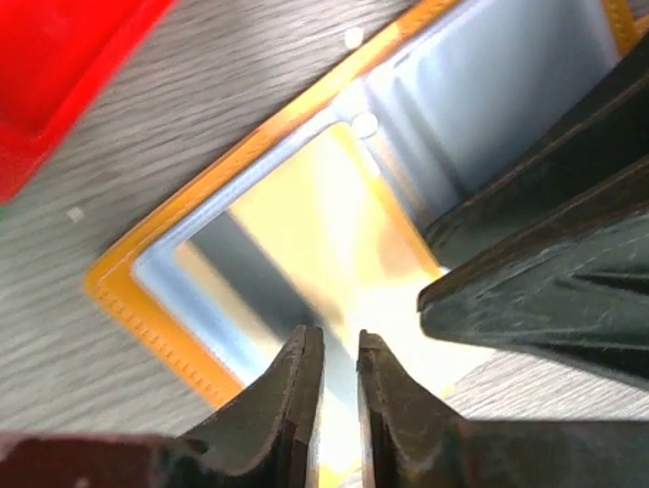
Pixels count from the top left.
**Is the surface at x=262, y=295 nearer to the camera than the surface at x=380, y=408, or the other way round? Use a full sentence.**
Comparing how far the surface at x=380, y=408 and the surface at x=262, y=295 are from the camera, the nearer is the surface at x=380, y=408.

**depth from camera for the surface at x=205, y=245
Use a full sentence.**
From where the picture was taken, the surface at x=205, y=245 is about 146 mm away.

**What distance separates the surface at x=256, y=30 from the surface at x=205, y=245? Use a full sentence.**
Going straight from the surface at x=256, y=30 to the surface at x=205, y=245 covers 54 mm.

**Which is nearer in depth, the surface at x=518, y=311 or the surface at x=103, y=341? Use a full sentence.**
Of the two, the surface at x=518, y=311 and the surface at x=103, y=341, the one nearest the camera is the surface at x=518, y=311.

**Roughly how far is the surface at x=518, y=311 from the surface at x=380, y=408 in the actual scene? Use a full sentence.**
The segment joining the surface at x=518, y=311 and the surface at x=380, y=408 has a length of 51 mm.

